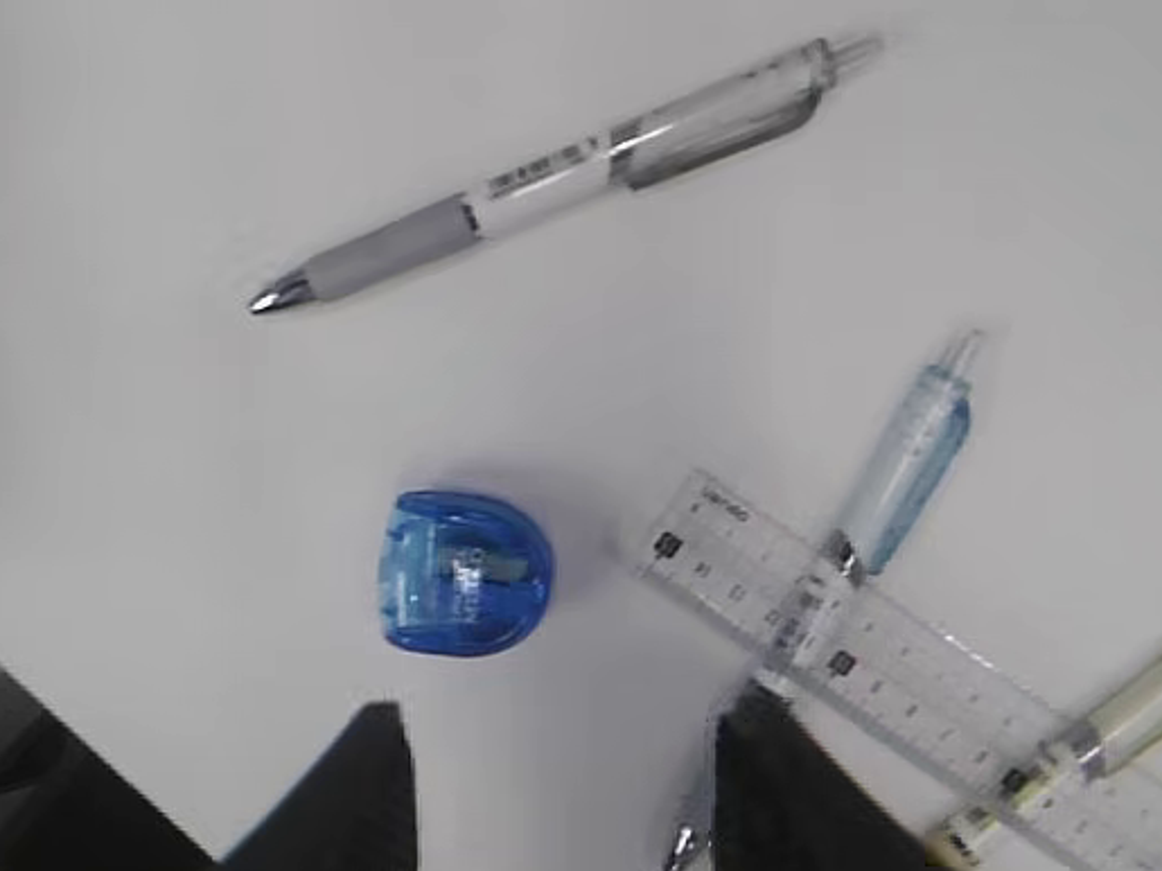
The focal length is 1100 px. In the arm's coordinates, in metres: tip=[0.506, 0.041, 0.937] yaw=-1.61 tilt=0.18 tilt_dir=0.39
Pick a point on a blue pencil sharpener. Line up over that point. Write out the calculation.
Blue pencil sharpener: pixel (468, 576)
Going straight down, the gripper lands at: (592, 447)
Error right in the image ≈ -0.028 m
Error up in the image ≈ -0.026 m
Image right, in the arm's axes = (cos(yaw), sin(yaw)) = (cos(-1.61), sin(-1.61)) = (-0.039, -0.999)
Image up, in the arm's axes = (-sin(yaw), cos(yaw)) = (0.999, -0.039)
Move = error right * image right + error up * image up = -0.028 * (-0.039, -0.999) + (-0.026) * (0.999, -0.039) = (-0.025, 0.029) m
New position = tip + move = (0.506, 0.041) + (-0.025, 0.029) = (0.481, 0.070) m
Length of the move = sqrt((-0.025)^2 + 0.029^2) = 0.038 m
Lined up to begin with (within 0.02 m)? 0.038 >= 0.02, so no
